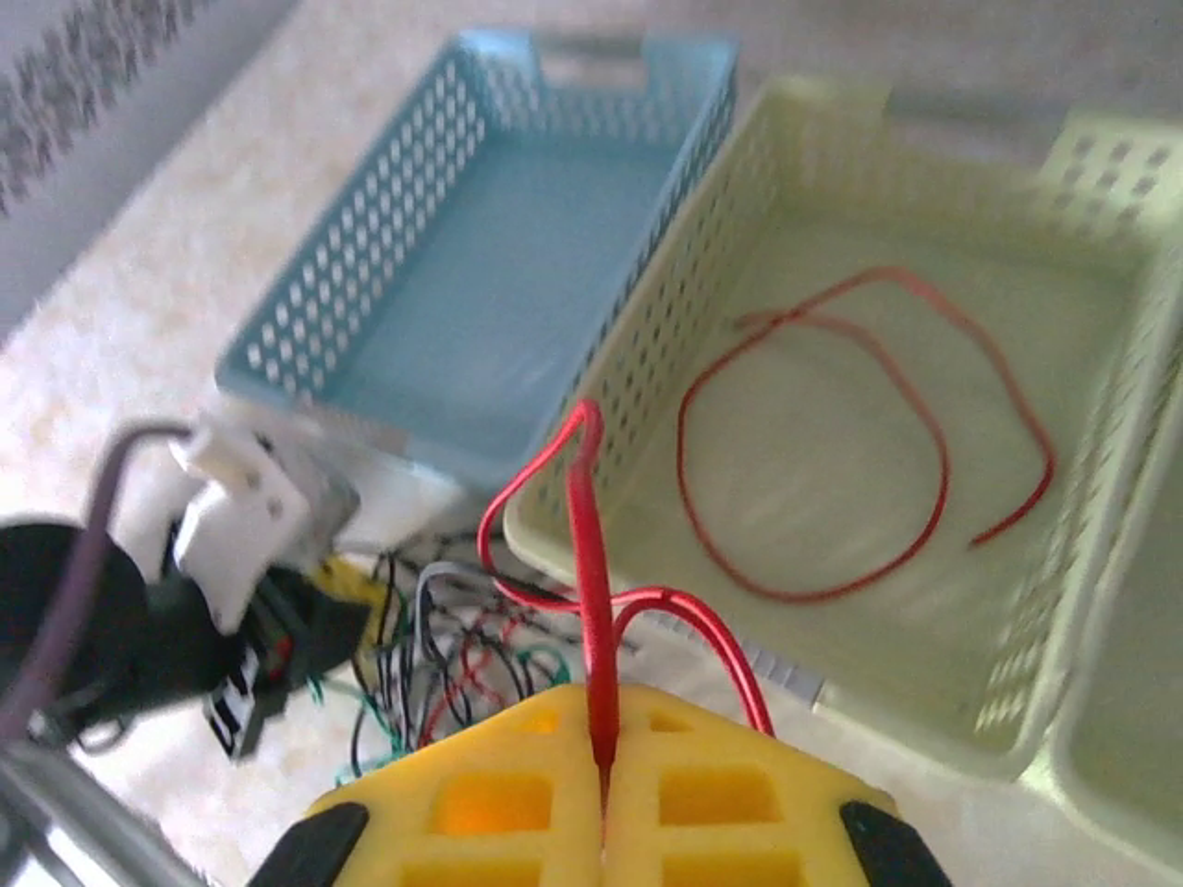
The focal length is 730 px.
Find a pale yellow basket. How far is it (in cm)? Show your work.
Location: (951, 656)
Opposite edges: (626, 311), (1138, 470)
Apparent span = sqrt((1138 - 626)^2 + (470 - 311)^2) = 536 px
Actual span: about 21.1 cm
Depth = focal length * actual span / apparent span = 730 * 21.1 / 536 = 28.7 cm
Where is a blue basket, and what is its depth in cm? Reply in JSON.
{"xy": [437, 318], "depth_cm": 48.6}
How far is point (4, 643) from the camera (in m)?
0.203
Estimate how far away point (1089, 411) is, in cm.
34.2
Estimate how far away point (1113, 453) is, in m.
0.266
